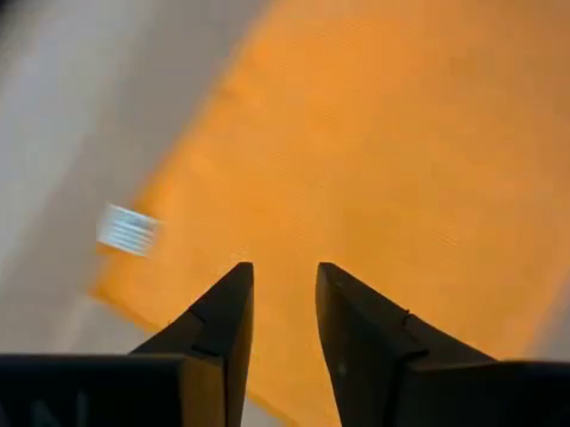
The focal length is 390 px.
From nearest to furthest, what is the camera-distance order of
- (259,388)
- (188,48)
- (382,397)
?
(382,397) < (259,388) < (188,48)

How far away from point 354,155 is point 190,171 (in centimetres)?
8.8

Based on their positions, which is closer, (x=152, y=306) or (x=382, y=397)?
(x=382, y=397)

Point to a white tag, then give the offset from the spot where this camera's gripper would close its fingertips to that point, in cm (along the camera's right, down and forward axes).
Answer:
[126,229], offset (-8.7, -1.1, 9.2)

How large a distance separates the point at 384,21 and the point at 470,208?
11.1 cm

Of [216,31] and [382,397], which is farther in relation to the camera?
[216,31]

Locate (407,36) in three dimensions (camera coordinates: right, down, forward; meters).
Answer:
(0.065, -0.095, 0.213)

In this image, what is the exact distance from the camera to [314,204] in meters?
0.200

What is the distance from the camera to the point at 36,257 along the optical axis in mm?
201

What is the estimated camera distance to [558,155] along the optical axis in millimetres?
199

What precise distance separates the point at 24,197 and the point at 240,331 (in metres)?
0.204

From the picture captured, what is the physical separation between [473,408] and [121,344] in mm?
186

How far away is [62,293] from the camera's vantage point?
196mm

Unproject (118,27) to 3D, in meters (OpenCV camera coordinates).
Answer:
(-0.104, -0.115, 0.229)

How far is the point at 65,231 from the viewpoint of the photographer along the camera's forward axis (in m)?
0.204

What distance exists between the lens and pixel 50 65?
22.7 cm

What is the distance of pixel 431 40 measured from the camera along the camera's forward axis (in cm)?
21.3

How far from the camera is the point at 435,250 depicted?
0.192m
